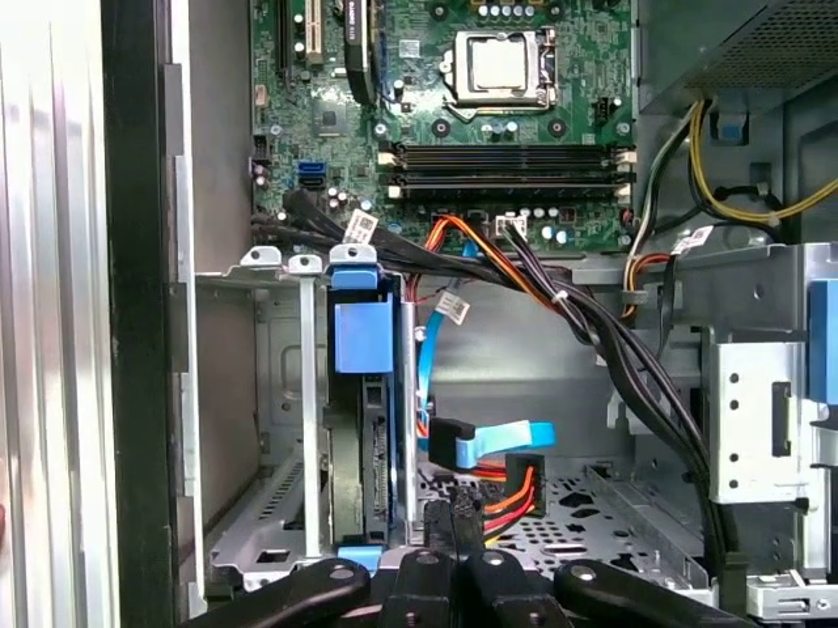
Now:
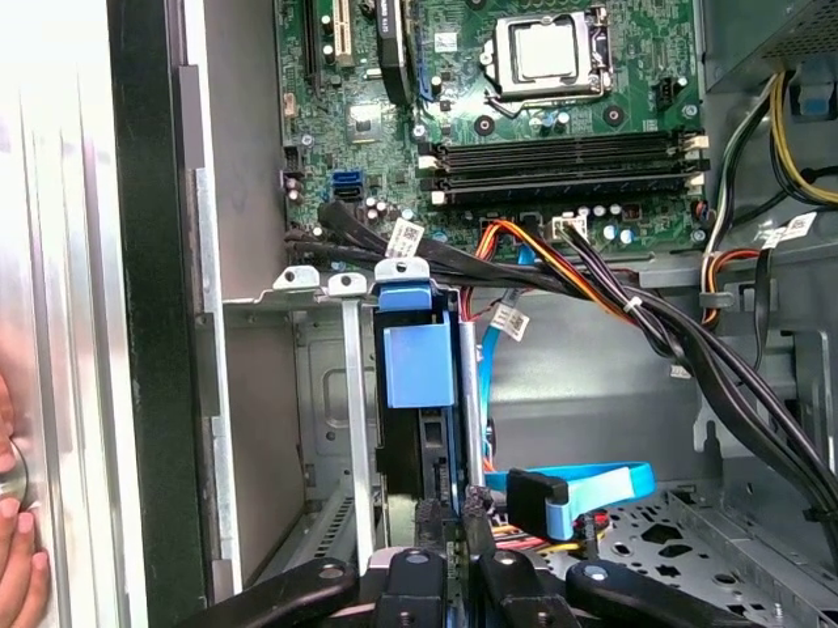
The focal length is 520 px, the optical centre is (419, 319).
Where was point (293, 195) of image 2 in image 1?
[260, 181]
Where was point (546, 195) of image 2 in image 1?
[492, 196]
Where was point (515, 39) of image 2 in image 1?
[472, 52]
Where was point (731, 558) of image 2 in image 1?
[629, 518]
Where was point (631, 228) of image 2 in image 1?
[567, 230]
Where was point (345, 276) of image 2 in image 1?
[303, 257]
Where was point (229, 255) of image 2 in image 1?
[199, 234]
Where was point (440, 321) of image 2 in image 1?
[384, 300]
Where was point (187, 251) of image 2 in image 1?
[166, 228]
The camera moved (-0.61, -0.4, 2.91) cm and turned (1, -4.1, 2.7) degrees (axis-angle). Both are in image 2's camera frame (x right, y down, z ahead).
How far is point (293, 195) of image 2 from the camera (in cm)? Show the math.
In image 1: (260, 181)
Lens distortion: small
With the camera's turn undone = (260, 181) rotated by (-1, 4.1, -2.7) degrees = (295, 200)
Parallax in y = 200 - 195 = 5 px, too small to triangulate
Estimated depth: about 29.9 cm
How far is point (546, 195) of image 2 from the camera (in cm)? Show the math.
In image 1: (492, 196)
Lens distortion: small
With the camera's turn undone = (492, 196) rotated by (-1, 4.1, -2.7) degrees = (524, 200)
Parallax in x = 524 - 546 = -22 px
Pixels from centre = 524 - 419 = 105 px
Depth = (focal length * move right - pixels from centre * move ahead) / parallax = (520 * (-0.61) - 105 * 2.91) / (-22) = (-317.2 - 305.55) / (-22) = -622.75 / (-22) = 28.3 cm
